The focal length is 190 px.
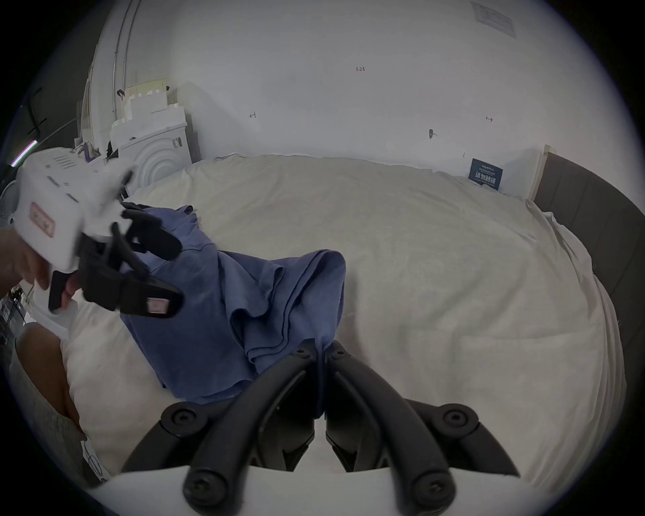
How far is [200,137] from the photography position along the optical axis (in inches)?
42.85

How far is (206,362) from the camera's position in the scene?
13.2 centimetres

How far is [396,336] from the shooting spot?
0.164 metres

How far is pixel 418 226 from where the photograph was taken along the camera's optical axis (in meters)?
0.301

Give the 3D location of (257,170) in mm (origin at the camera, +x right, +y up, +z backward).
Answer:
(-239, 324, -630)

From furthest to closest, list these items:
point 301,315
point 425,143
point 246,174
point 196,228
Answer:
point 425,143, point 246,174, point 196,228, point 301,315

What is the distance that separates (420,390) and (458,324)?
86 mm

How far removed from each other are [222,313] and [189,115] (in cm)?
173.2

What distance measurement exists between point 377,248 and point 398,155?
2.433 ft

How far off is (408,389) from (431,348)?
0.047 m

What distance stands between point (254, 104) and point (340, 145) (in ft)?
1.933

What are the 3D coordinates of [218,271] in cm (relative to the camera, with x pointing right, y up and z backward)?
(-11.5, -1.5, -19.1)

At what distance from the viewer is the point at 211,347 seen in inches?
5.52

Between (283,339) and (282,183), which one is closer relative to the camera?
(283,339)

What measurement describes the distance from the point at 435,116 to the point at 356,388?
0.973 m

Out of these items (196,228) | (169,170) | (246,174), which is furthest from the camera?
(169,170)

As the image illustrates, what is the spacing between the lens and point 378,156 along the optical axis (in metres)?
0.807

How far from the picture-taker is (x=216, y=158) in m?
0.954

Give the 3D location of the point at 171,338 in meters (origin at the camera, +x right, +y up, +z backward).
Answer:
(-0.140, -0.074, -0.130)

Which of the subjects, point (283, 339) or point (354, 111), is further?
point (354, 111)

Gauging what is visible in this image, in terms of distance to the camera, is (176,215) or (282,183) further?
(282,183)

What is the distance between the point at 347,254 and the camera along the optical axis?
0.831 ft

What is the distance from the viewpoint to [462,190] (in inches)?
18.76
